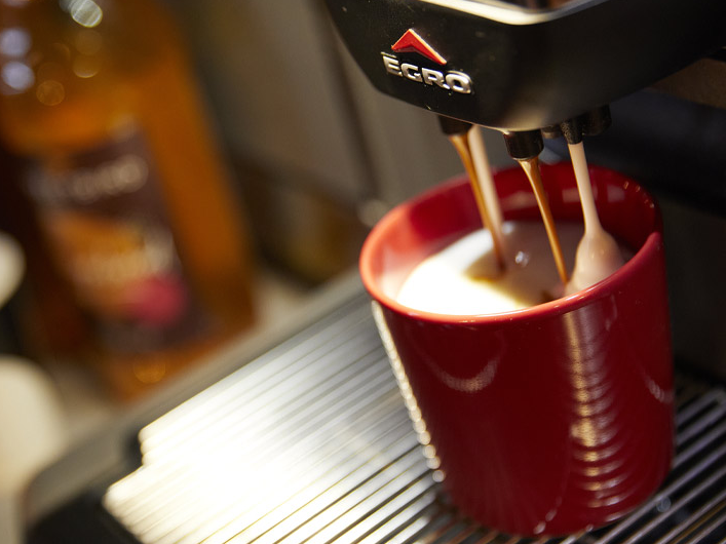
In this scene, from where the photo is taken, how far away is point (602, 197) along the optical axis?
12.5 inches

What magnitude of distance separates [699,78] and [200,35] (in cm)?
52

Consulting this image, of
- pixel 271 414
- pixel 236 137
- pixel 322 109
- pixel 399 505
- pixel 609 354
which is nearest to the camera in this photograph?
pixel 609 354

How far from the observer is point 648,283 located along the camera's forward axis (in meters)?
0.28

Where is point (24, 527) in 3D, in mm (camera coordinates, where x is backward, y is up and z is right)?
(-389, -108, -143)

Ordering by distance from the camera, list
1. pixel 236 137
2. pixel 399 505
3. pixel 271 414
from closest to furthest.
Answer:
pixel 399 505 → pixel 271 414 → pixel 236 137

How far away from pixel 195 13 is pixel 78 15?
0.13 m

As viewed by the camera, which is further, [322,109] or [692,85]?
[322,109]

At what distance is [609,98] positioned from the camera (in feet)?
0.77

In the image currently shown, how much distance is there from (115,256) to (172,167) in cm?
9

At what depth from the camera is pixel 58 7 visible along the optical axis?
2.05ft

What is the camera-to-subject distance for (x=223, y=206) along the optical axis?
0.73 m

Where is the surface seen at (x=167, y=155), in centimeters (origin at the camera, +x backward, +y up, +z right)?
(-69, 9, -15)

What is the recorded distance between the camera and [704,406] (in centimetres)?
35

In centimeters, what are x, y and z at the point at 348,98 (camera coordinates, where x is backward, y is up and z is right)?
(-61, 12, -1)

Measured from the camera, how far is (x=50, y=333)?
2.58ft

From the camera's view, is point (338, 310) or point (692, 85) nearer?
point (692, 85)

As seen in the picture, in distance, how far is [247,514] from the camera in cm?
36

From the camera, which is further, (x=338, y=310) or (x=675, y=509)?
(x=338, y=310)

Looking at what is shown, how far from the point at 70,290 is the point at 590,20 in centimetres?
63

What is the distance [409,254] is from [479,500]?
0.09 m

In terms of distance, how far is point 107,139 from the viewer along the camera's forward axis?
61 cm

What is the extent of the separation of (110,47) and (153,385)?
0.26 metres
